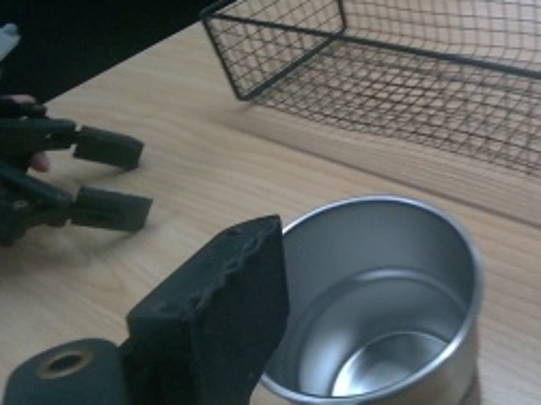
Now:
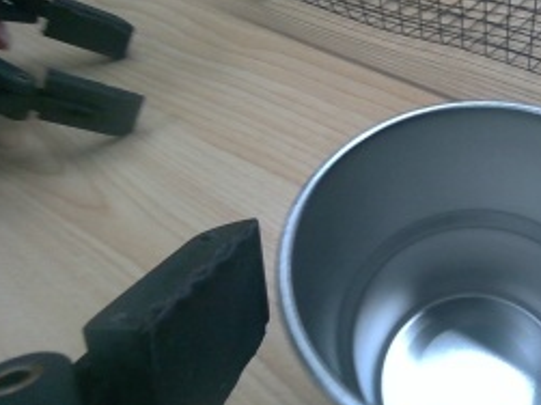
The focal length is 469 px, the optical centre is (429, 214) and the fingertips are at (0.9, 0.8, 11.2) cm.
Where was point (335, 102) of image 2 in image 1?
[301, 190]
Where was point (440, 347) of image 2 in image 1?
[376, 373]
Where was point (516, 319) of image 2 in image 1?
[431, 347]
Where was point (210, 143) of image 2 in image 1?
[204, 231]
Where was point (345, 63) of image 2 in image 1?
[311, 158]
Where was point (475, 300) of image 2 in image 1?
[401, 336]
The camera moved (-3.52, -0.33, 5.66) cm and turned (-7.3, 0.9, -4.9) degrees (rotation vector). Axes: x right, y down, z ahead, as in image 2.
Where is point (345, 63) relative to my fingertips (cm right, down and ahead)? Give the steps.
In image 1: (311, 158)
Lens distortion: small
Corrected for the turn = (311, 158) rotated by (7.3, -0.9, 4.9) degrees = (308, 85)
Shift in x = 308 - 345 = -37 px
Pixels from centre = 308 - 429 = -121 px
Depth = (focal length × move right - pixels from centre × move ahead) / shift = (469 × (-3.52) - (-121) × 5.66) / (-37) = (-1650.88 - (-684.86)) / (-37) = -966.02 / (-37) = 26.1 cm
Right of the camera = (x - centre x) × depth / focal length = (345 - 429) × 26.1 / 469 = -4.7 cm
Down from the camera = (y - centre y) × depth / focal length = (63 - 214) × 26.1 / 469 = -8.4 cm
From the fingertips = (right, down, depth) - fingertips = (-4.7, -8.4, 26.1) - (0.9, 0.8, 11.2) = (-5.6, -9.2, 14.9) cm
Is that point where the fingertips would close? no
